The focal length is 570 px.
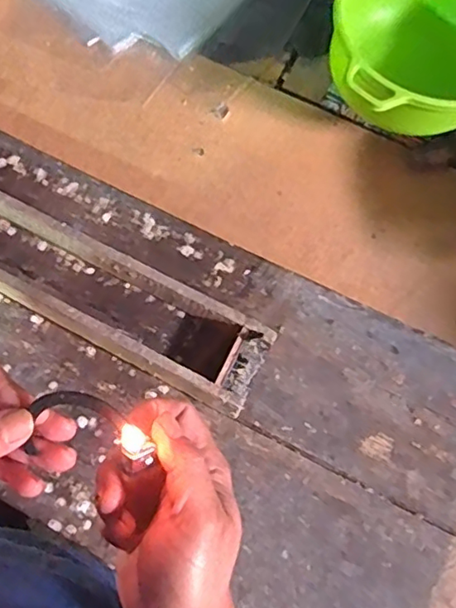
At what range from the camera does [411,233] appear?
70.3 cm

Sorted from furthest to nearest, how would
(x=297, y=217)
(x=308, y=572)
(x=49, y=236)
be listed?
(x=297, y=217), (x=49, y=236), (x=308, y=572)

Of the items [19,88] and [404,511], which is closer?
[404,511]

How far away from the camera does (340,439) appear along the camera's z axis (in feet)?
1.885

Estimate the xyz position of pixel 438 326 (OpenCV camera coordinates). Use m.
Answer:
(0.224, 0.026, 0.668)

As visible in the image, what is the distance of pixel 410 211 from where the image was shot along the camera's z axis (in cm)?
70.9

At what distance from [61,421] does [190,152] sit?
18.64 inches

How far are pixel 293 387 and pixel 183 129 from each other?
34.3cm

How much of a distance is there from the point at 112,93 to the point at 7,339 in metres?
0.344

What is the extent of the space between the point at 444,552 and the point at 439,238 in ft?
1.118

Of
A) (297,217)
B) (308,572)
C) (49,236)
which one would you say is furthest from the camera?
(297,217)

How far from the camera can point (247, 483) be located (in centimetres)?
54.9

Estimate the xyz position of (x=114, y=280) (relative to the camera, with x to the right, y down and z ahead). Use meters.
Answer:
(-0.124, -0.026, 0.605)

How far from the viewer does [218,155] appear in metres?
0.704

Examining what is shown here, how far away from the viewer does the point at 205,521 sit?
0.286 metres

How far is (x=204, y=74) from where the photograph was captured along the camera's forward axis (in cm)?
72.9

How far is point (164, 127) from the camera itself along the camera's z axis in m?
0.704

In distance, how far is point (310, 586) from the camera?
1.710ft

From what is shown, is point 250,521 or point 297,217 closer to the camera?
point 250,521

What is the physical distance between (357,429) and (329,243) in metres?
0.218

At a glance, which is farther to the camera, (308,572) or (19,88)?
(19,88)

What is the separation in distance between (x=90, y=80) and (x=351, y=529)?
586 mm

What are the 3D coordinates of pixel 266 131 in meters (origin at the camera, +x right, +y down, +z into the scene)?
(0.041, -0.209, 0.719)
